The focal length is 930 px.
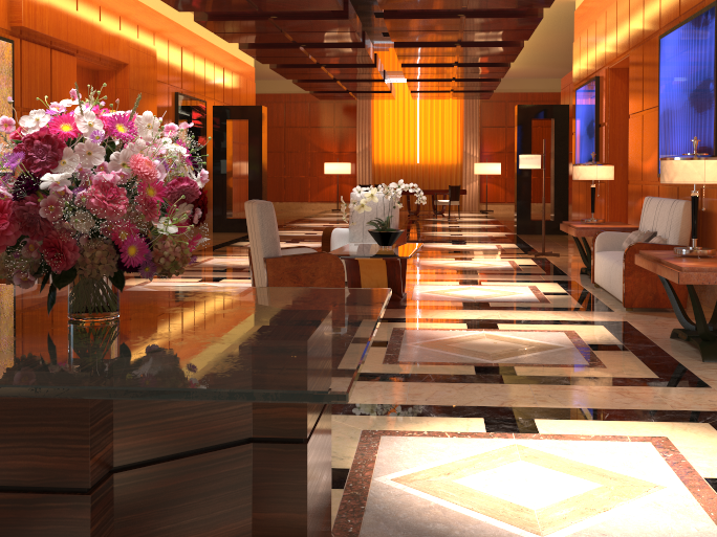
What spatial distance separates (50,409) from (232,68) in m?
19.3

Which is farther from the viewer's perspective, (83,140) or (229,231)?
(229,231)

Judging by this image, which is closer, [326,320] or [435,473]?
[326,320]

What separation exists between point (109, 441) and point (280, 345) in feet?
1.43

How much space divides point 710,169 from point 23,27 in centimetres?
738

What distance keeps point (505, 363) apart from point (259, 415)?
356 cm

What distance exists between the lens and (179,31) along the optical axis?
16.3m

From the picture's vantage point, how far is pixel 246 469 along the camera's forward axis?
2.35 metres

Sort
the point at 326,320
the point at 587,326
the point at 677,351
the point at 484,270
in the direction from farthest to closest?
1. the point at 484,270
2. the point at 587,326
3. the point at 677,351
4. the point at 326,320

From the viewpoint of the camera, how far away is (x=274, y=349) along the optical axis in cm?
219

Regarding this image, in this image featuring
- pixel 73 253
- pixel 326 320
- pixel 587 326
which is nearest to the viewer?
pixel 73 253

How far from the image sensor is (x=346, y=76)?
1999 cm

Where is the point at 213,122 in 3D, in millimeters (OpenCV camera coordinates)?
(-2846, -2855, 18072)

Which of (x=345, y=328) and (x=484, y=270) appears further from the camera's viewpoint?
(x=484, y=270)

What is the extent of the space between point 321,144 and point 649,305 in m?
22.4

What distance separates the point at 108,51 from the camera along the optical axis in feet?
40.6

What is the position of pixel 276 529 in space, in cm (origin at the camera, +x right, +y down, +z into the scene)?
(-20, 65, 238)

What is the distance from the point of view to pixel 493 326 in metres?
7.12

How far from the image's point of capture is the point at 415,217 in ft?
82.1

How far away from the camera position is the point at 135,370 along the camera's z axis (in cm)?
196

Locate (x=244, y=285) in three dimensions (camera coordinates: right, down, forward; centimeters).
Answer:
(-118, 17, 969)

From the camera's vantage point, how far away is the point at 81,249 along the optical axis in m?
2.43

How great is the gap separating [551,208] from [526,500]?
49.5 ft
